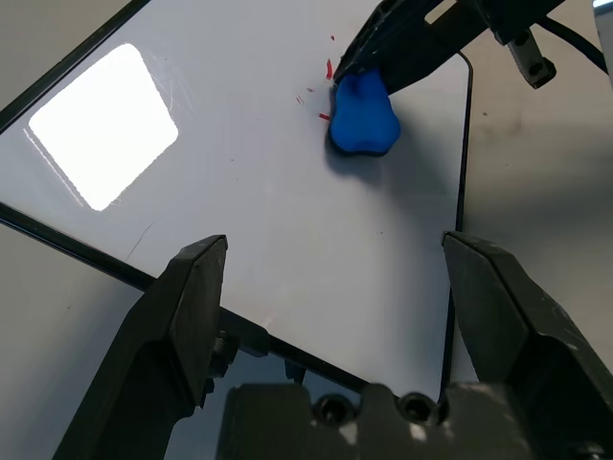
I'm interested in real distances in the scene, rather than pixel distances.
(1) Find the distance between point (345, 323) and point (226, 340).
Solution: The distance separating point (345, 323) and point (226, 340) is roughly 1.3 in.
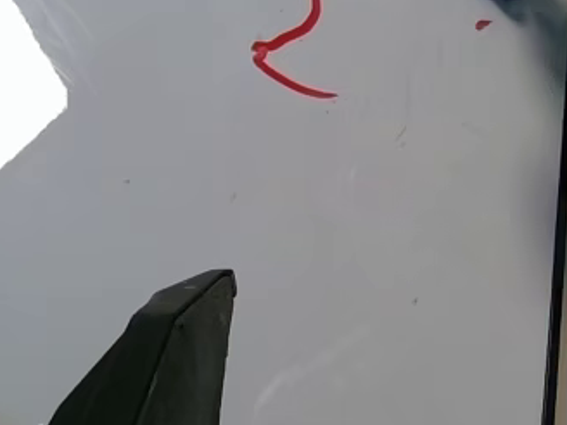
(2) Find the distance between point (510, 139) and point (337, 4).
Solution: The distance separating point (510, 139) and point (337, 4) is roughly 1.8 in.
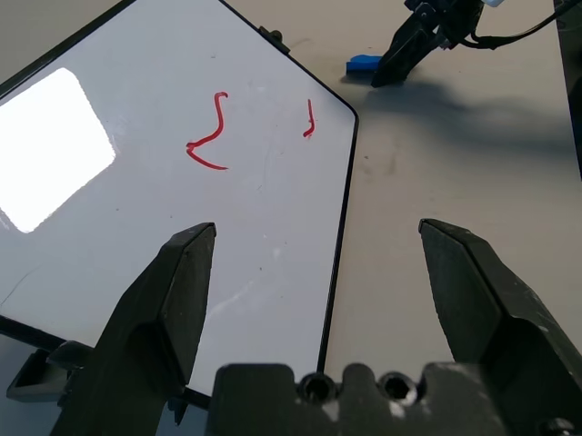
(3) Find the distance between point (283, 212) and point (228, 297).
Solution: The distance separating point (283, 212) and point (228, 297) is roughly 1.7 in.
